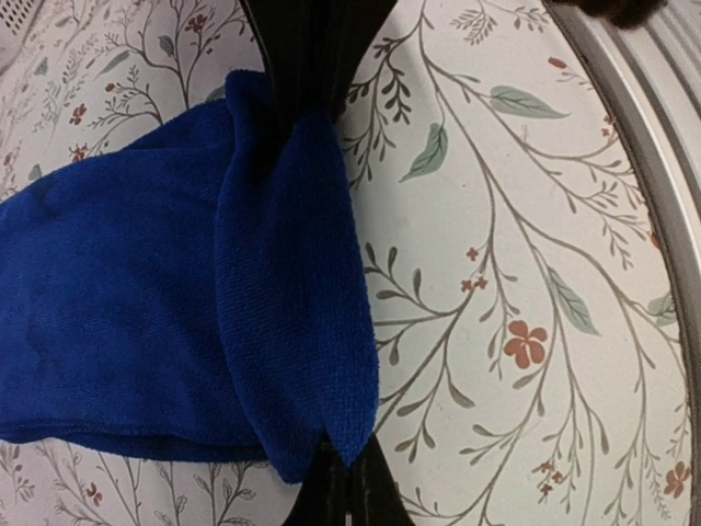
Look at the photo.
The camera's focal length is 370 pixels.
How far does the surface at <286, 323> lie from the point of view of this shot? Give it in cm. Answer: 9.7 cm.
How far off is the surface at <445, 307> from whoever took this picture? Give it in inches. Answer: 4.8 in.
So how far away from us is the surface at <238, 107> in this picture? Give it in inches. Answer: 5.1 in.
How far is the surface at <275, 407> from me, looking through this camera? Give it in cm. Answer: 9.5 cm.
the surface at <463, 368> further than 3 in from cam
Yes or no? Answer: Yes.
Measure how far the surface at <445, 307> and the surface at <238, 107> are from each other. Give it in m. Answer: 0.104 m.
